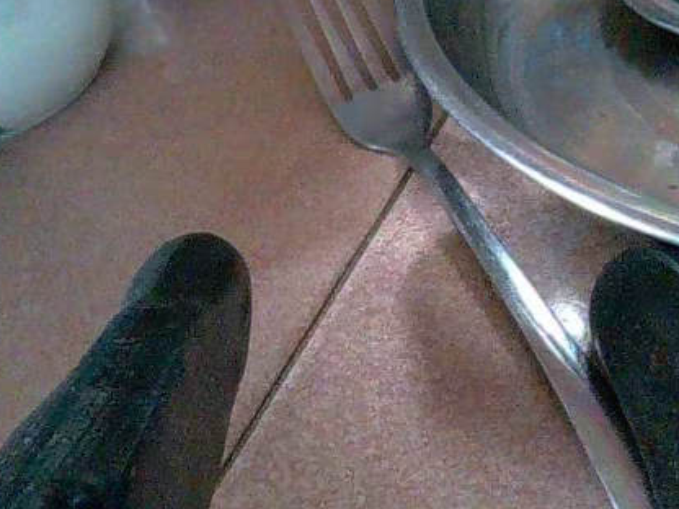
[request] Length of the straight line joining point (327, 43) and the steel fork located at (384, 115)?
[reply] A string stretched from point (327, 43) to the steel fork located at (384, 115) would measure 3.8 centimeters.
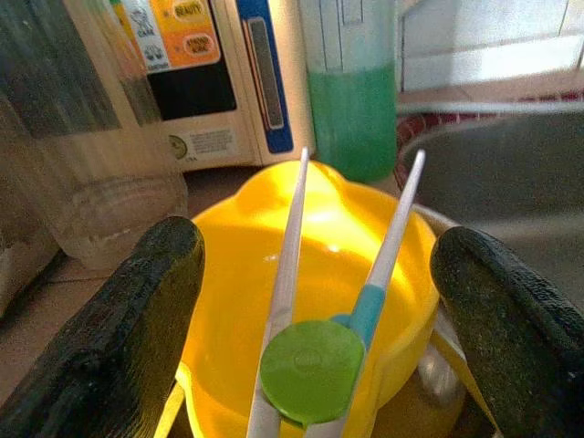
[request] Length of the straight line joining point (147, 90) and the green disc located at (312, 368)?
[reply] A string stretched from point (147, 90) to the green disc located at (312, 368) would measure 22.3 centimeters.
